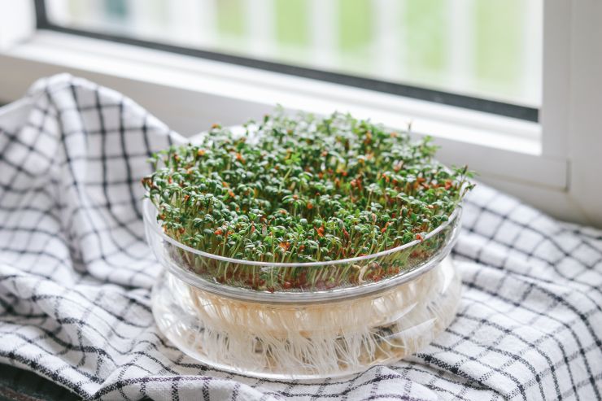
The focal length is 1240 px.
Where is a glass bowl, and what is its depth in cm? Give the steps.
Location: (304, 307)
Endpoints: (153, 309), (458, 299)
Size in pixels = √((458 - 153)² + (309 - 299)²) = 305 px
Physical size ≈ 13.8 cm
Distance from the camera = focal length · physical size / size in pixels = 1240 · 13.8 / 305 = 56.1 cm
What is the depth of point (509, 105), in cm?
73.7
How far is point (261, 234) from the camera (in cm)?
54.8
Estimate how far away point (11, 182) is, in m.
0.721
